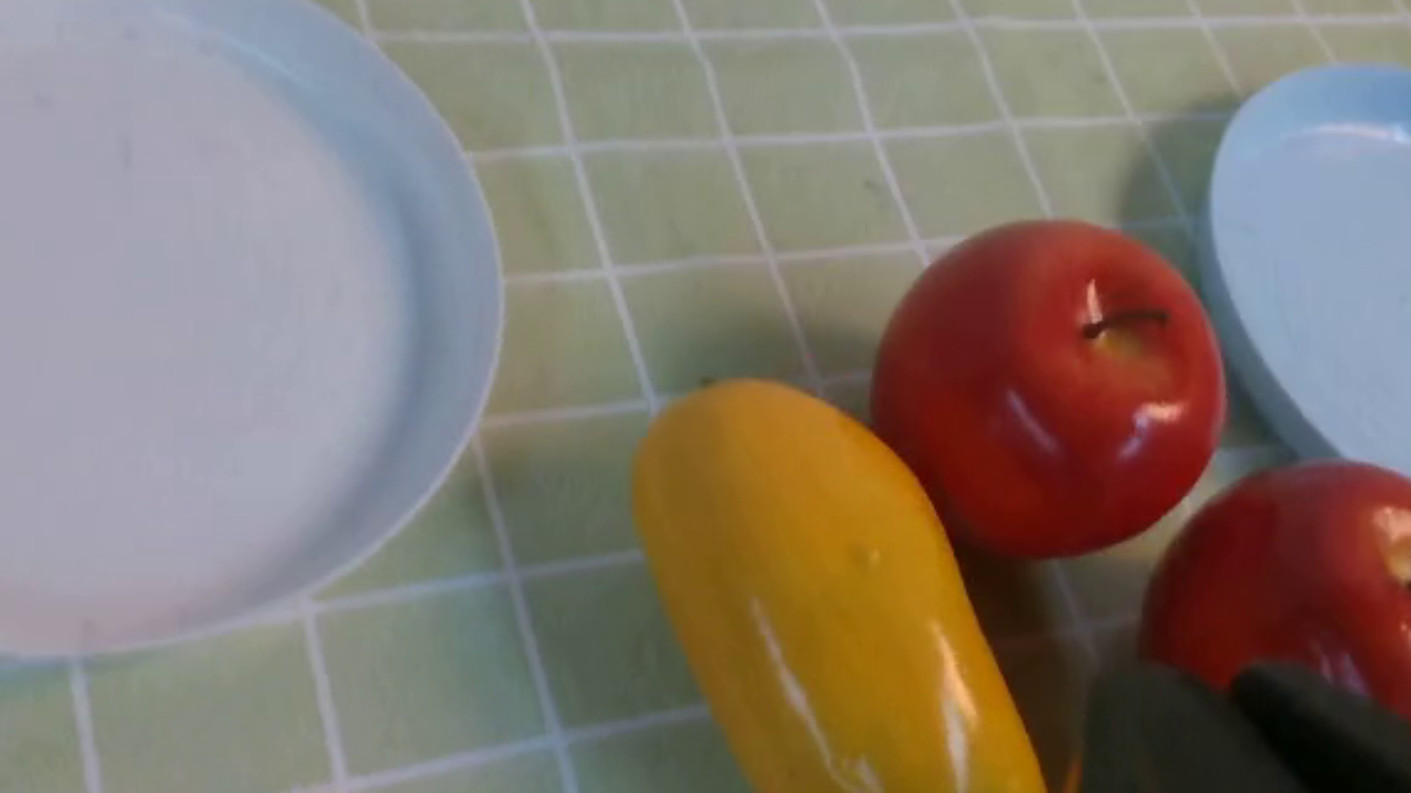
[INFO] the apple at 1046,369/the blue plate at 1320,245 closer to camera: apple
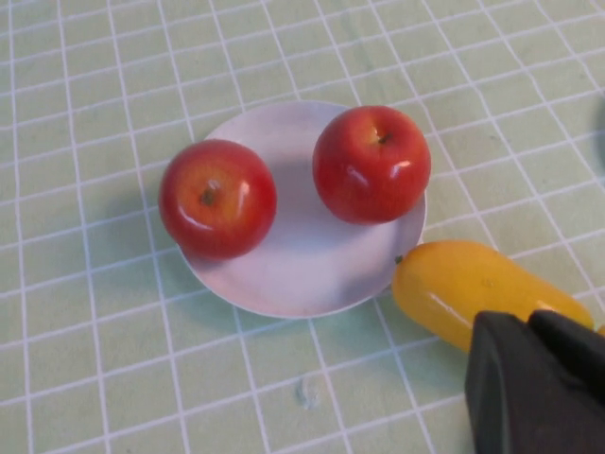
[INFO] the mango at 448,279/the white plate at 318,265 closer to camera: mango
